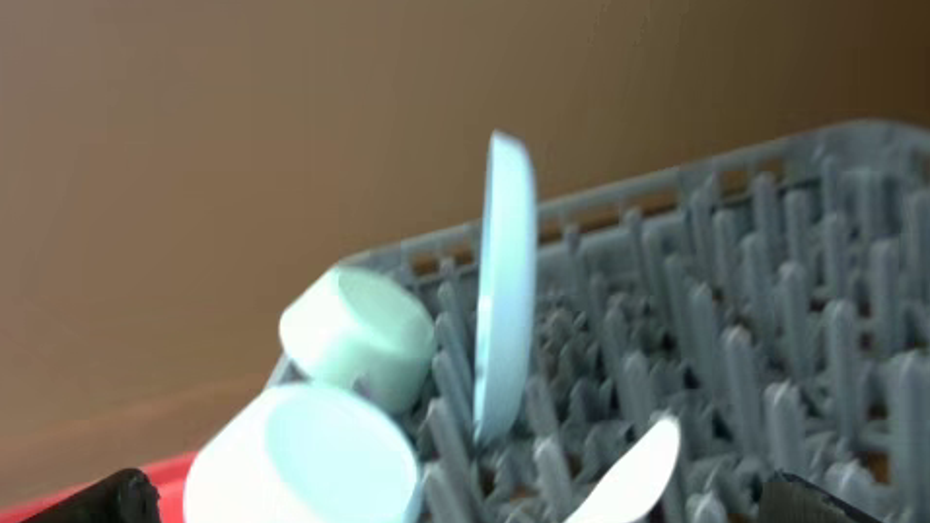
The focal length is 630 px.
Exercise: find the lateral displacement from the fingertips to the cup near (300, 498). (Unit: cm) Use a full sentence.
=> Laterally, the cup near (300, 498) lies away from the gripper tips by 6.9 centimetres left.
How far ahead of the fingertips is the cup near (300, 498), measured along the gripper's pointing direction, in cm? Use a full sentence.
=> Looking down the gripper's axis, the fingertips are behind the cup near (300, 498) by 13.6 centimetres.
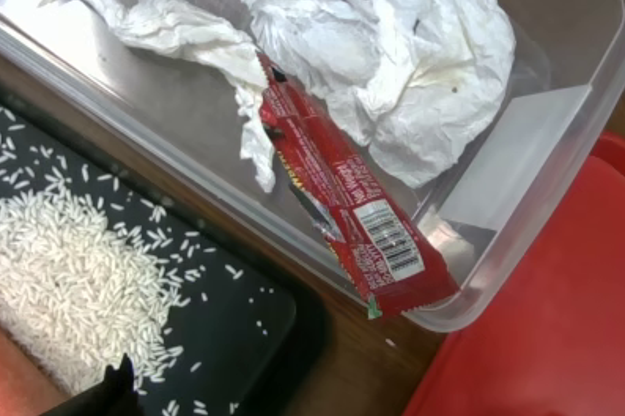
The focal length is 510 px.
Exercise: find the lateral displacement from the fingertips to the black tray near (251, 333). (Unit: cm) Use a full sentence.
=> Laterally, the black tray lies away from the gripper tips by 7.3 centimetres left.
How far ahead of the fingertips is the red snack wrapper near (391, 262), measured along the gripper's pointing direction, in cm? Use a full sentence.
=> Looking down the gripper's axis, the fingertips are behind the red snack wrapper by 9.5 centimetres.
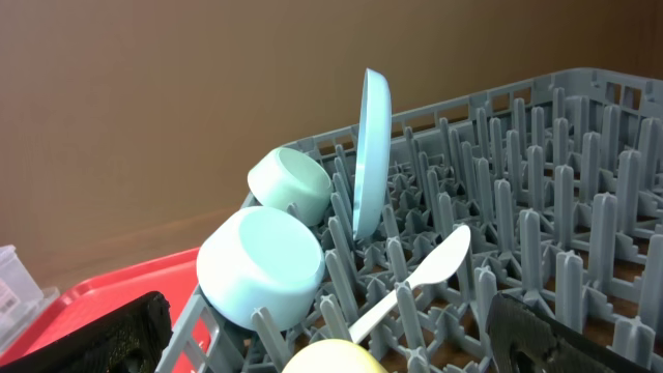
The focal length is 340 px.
Exercise: find the lateral displacement from the fingertips to the cup near (261, 258). (Unit: cm) Use a full sentence.
=> Laterally, the cup near (261, 258) lies away from the gripper tips by 5.6 centimetres left.
How far ahead of the fingertips is the cup near (261, 258), measured along the gripper's pointing direction, in cm? Use a full sentence.
=> Looking down the gripper's axis, the fingertips are behind the cup near (261, 258) by 15.4 centimetres.
